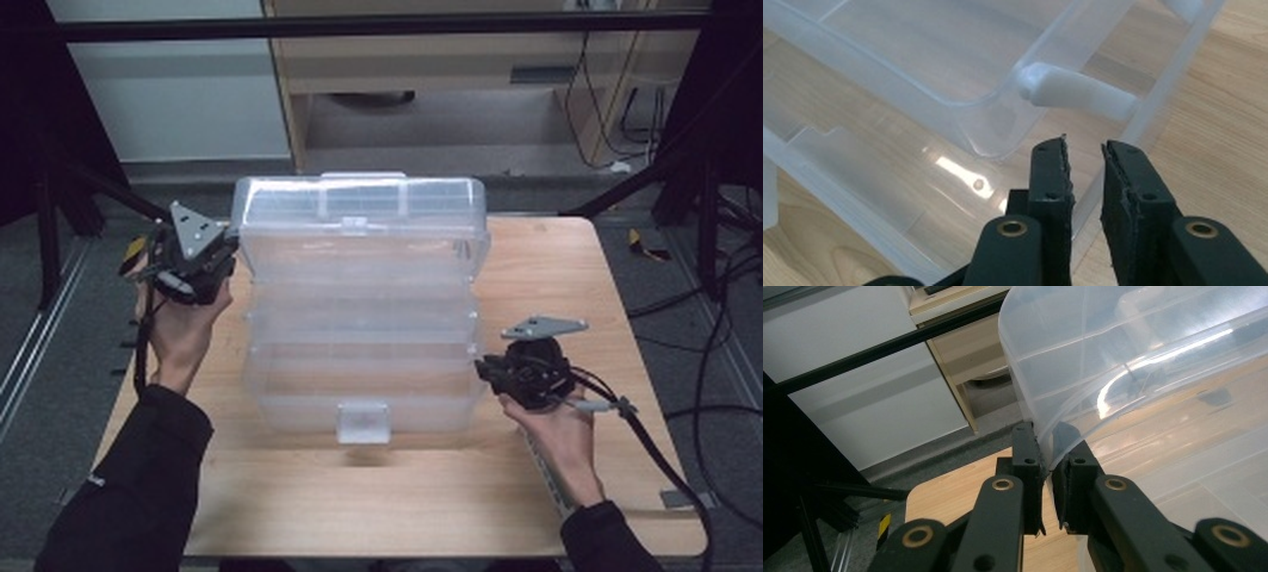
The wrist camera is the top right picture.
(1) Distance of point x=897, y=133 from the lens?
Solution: 26.1cm
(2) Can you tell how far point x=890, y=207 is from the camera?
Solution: 23.2cm
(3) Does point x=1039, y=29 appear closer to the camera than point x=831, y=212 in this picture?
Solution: nope
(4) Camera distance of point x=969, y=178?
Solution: 23.4cm
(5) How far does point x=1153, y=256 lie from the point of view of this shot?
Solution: 7.4cm
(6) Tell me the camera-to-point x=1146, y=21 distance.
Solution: 27.9cm
